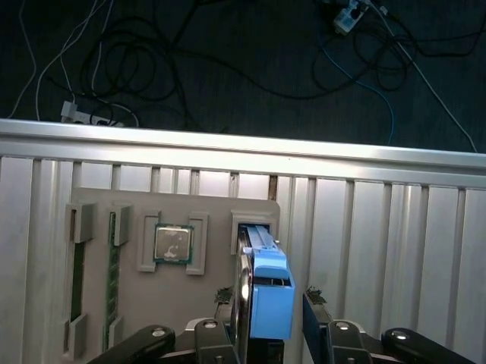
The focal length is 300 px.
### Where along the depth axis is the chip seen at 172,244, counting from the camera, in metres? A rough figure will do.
0.28m.

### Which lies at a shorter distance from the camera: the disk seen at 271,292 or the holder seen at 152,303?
The disk is closer.

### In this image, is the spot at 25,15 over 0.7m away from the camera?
Yep

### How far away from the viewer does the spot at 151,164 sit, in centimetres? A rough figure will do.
Approximately 30cm.

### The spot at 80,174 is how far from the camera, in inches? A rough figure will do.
It's roughly 12in from the lens.

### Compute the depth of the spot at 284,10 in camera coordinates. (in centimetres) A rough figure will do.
Estimated at 111cm.

